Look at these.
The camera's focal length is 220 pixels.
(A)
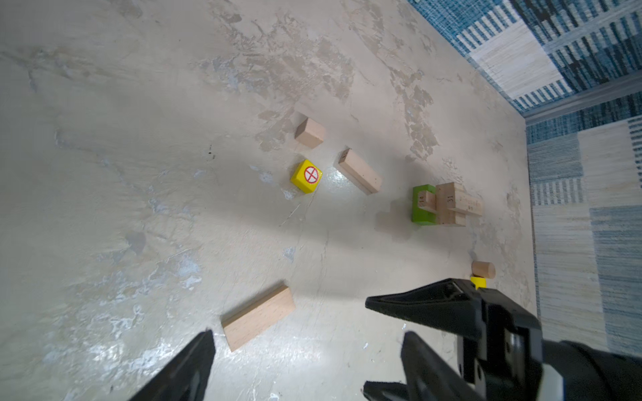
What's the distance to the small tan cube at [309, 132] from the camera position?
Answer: 279 mm
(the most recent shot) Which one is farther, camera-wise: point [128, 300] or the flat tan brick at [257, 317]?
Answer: the flat tan brick at [257, 317]
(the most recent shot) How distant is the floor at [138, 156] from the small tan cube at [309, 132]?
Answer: 179 mm
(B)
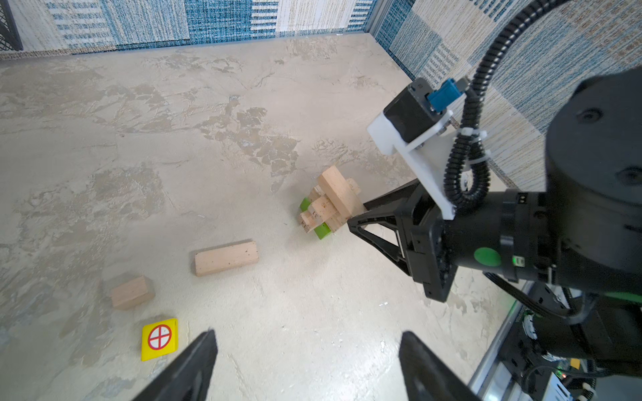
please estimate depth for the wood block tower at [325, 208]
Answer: 271 mm
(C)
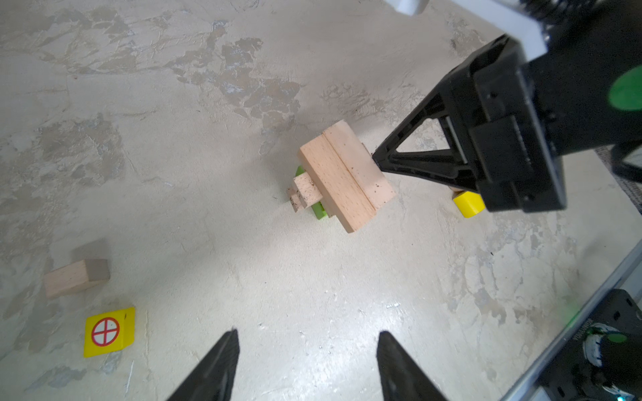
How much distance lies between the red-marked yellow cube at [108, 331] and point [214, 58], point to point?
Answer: 308 mm
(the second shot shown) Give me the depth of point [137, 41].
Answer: 428 mm
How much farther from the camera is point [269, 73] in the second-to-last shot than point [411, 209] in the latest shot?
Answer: 187 mm
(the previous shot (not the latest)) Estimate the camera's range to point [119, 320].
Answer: 240 mm
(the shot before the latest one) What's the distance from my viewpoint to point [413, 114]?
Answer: 157 mm
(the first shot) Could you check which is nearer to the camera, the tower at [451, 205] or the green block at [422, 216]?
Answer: the tower
